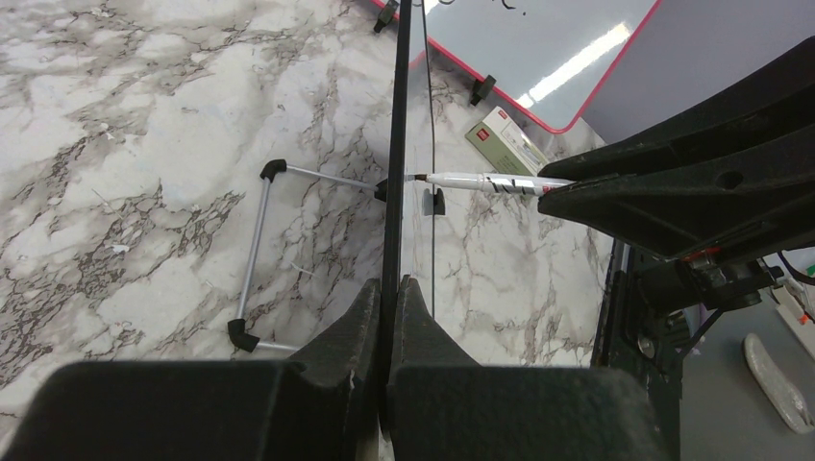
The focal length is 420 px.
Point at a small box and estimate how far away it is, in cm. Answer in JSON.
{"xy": [506, 141], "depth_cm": 49.5}
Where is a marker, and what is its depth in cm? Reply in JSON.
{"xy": [481, 181], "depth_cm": 21.4}
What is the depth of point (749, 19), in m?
0.587
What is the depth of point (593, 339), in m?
0.476
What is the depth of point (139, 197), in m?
0.282
